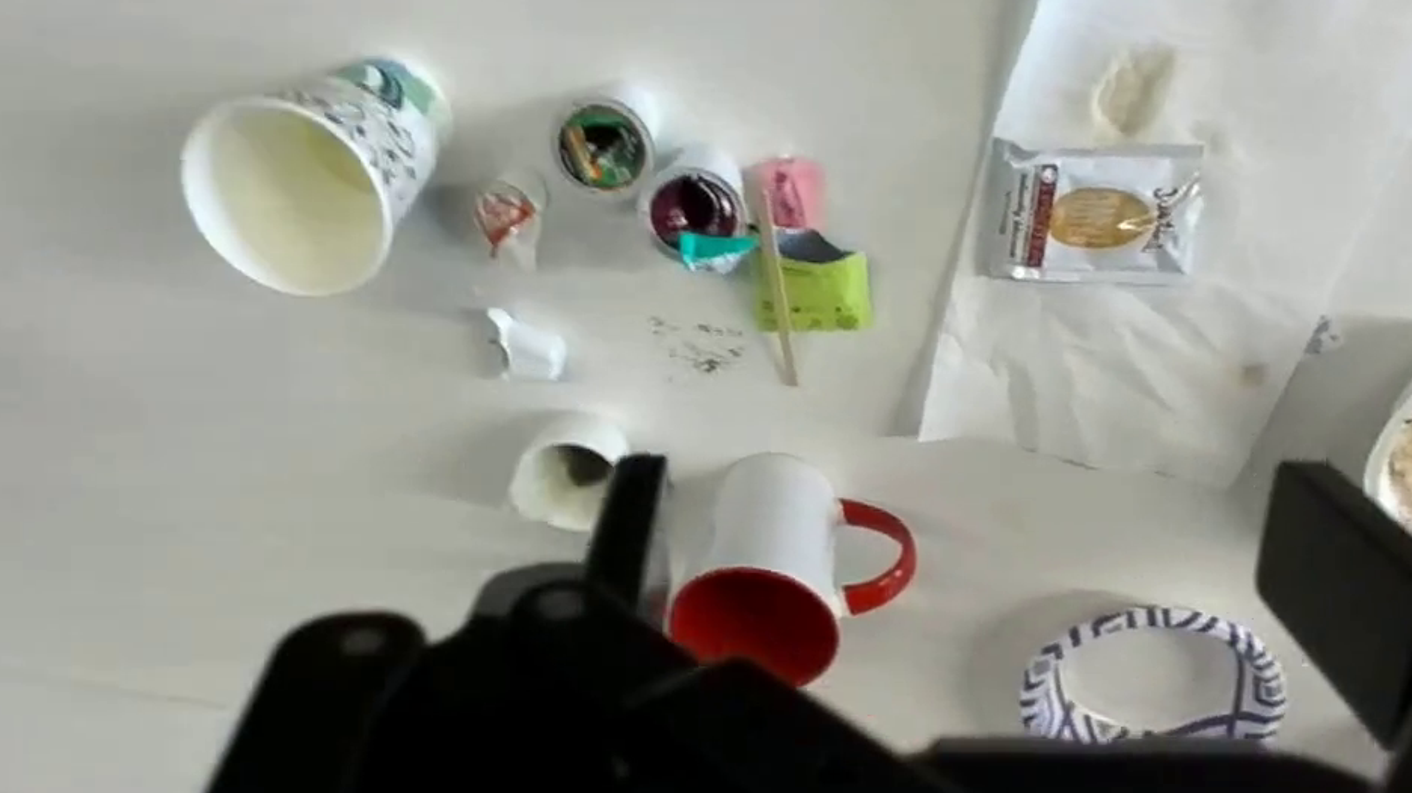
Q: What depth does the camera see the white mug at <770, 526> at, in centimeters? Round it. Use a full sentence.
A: From where the picture was taken, the white mug at <770, 526> is about 57 cm away.
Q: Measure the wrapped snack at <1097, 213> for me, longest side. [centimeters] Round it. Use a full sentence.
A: A ruler laid along the wrapped snack at <1097, 213> would read about 10 cm.
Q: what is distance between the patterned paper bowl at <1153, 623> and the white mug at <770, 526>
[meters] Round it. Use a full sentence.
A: A straight line from the patterned paper bowl at <1153, 623> to the white mug at <770, 526> would be 0.25 m long.
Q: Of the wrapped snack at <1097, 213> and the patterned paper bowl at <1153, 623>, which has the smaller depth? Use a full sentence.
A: The wrapped snack at <1097, 213> and the patterned paper bowl at <1153, 623> differ in depth, and the closer of them is the wrapped snack.
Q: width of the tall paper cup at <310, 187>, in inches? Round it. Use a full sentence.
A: A gripper closing on the tall paper cup at <310, 187> needs an opening of about 4 in.
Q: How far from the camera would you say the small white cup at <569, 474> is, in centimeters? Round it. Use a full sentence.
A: The small white cup at <569, 474> has a depth from the camera of 63 cm.
